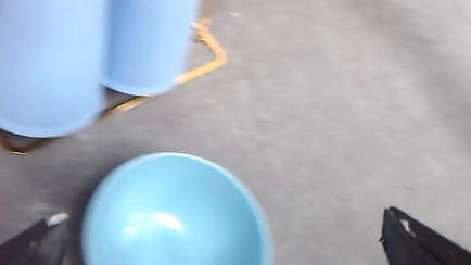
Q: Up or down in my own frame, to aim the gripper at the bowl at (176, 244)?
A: Down
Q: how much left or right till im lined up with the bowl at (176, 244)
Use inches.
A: Left 1.4 inches
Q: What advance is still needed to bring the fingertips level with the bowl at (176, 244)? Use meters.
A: About 0.191 meters
